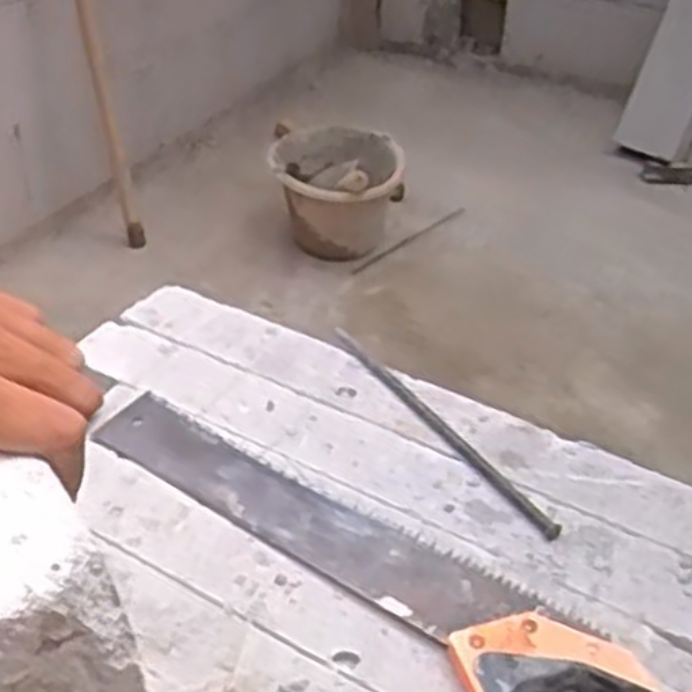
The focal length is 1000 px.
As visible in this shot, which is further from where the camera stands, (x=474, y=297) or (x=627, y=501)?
(x=474, y=297)

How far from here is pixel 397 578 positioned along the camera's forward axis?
2.388 feet

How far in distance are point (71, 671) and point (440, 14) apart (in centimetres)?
216.0

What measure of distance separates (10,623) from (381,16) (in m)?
2.228

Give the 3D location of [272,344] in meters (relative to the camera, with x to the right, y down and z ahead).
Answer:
(-0.070, -0.002, 0.954)

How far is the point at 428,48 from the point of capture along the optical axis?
231.1 cm

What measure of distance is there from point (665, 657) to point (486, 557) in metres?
0.136

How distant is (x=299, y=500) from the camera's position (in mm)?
788

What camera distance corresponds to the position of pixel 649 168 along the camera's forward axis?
196.3 centimetres

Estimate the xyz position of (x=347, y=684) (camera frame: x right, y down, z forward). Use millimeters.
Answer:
(0, 222, 668)

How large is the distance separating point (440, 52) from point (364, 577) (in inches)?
70.64

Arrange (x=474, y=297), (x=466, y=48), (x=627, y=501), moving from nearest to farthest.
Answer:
(x=627, y=501) < (x=474, y=297) < (x=466, y=48)

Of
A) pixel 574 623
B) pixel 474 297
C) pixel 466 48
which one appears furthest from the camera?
pixel 466 48

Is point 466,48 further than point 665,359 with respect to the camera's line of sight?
Yes

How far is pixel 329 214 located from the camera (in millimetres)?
1743

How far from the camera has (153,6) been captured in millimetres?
1769

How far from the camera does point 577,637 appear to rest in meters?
0.676

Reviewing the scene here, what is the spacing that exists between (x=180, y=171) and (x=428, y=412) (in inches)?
48.01

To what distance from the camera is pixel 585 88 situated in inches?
86.30

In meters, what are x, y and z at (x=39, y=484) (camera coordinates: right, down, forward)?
(-0.111, 0.050, 0.360)

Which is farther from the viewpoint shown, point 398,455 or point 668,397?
point 668,397

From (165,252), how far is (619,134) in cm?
94.4

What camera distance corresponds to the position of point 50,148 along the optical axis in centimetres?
166.4
